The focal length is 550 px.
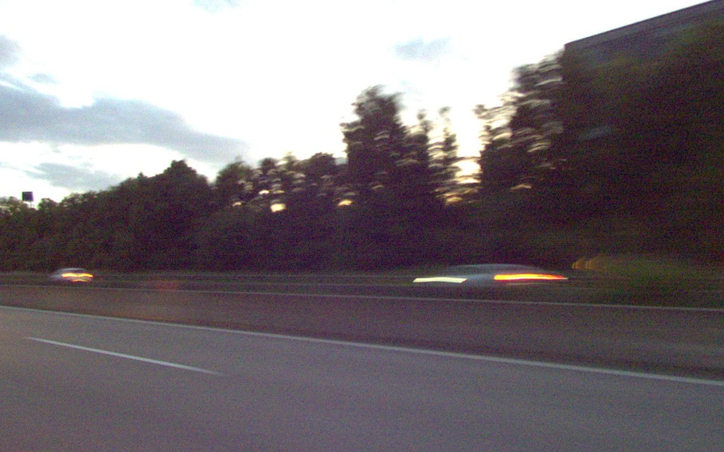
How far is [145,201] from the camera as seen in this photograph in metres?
61.0

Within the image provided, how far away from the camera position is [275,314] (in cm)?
1272

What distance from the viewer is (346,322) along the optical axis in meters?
11.4

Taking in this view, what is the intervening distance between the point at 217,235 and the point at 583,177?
3372 cm

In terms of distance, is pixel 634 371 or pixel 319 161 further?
pixel 319 161

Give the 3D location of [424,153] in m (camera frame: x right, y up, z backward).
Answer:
(4.87, 5.55, -44.32)

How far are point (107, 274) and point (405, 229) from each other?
43.1m

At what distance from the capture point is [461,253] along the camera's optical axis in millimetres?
38600

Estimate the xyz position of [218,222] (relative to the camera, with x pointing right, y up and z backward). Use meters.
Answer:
(-14.90, 0.33, -55.75)

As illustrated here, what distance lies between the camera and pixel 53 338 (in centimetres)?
1178

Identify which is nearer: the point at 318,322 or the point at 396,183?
the point at 318,322

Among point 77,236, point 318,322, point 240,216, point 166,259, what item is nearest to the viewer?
point 318,322

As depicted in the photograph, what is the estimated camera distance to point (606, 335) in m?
8.44

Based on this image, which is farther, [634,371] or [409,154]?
[409,154]

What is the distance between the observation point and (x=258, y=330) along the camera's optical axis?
12.8 meters

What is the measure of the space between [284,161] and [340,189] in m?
7.76

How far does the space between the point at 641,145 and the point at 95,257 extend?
217 ft

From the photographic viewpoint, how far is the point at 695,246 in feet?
93.5

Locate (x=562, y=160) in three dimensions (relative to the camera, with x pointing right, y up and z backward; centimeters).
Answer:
(1298, 407, -3707)

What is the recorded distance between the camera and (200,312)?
14.5 metres

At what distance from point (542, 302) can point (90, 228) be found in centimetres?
7896

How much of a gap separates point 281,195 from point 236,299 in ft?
141

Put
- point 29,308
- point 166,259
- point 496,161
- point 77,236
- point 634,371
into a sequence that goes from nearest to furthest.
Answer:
1. point 634,371
2. point 29,308
3. point 496,161
4. point 166,259
5. point 77,236
